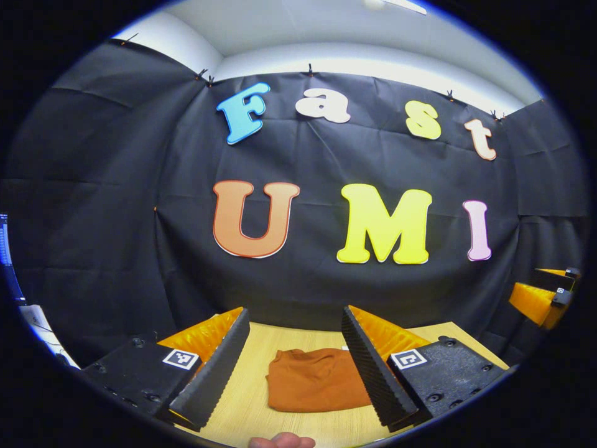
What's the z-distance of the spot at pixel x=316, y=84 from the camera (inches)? Somewhere near 25.3in.
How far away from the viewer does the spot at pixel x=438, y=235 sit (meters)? Its depth is about 0.583m.
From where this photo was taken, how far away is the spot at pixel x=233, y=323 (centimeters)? I'd say 11.7cm.
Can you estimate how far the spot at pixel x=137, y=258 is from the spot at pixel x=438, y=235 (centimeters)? ~109.6cm
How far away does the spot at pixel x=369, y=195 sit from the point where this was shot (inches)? I'd estimate 24.3in.
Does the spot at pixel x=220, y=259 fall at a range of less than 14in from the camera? no
